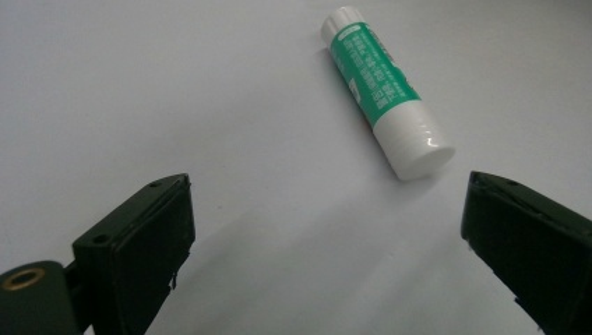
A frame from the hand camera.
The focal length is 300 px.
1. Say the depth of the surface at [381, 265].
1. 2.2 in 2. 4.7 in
2
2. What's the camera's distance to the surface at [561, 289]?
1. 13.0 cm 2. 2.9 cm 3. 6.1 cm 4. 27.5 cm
3
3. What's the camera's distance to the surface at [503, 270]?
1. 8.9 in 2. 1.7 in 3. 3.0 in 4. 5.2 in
3
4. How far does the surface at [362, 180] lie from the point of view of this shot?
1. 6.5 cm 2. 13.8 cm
2
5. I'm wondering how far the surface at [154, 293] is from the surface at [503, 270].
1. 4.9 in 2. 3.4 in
2
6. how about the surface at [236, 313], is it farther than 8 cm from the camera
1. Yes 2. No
1
